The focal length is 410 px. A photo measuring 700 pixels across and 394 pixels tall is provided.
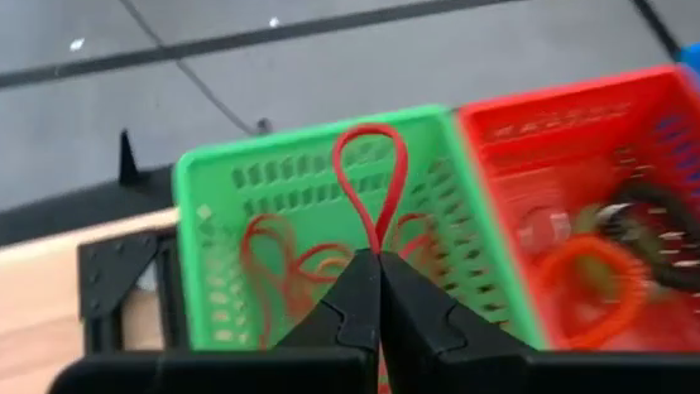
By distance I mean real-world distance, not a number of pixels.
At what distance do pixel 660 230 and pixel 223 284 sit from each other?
206 millimetres

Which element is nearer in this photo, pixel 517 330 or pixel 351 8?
pixel 517 330

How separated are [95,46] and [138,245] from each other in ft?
4.995

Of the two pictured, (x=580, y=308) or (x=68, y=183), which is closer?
(x=580, y=308)

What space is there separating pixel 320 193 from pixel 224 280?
62mm

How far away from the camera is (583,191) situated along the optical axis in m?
0.222

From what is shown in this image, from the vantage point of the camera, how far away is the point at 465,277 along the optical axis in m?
0.173

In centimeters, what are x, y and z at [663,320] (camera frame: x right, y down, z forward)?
(15.1, 5.9, 19.7)

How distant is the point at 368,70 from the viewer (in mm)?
1484

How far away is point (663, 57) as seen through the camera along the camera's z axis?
156.6 cm

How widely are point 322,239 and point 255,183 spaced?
0.045m

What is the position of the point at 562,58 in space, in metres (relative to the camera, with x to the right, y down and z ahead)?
(0.794, -0.517, 1.544)

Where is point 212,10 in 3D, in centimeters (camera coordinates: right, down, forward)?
(-53.3, -72.3, 157.3)

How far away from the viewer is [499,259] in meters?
0.150

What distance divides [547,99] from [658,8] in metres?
2.020

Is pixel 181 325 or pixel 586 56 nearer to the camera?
pixel 181 325

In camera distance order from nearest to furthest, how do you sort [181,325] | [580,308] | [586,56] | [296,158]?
[296,158] → [580,308] → [181,325] → [586,56]

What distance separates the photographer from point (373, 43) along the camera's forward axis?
5.040 ft

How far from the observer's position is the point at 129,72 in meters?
1.437

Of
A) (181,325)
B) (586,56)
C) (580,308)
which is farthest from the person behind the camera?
(586,56)

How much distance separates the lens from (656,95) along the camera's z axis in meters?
0.196

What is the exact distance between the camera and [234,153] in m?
0.162

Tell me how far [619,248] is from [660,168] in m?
0.043
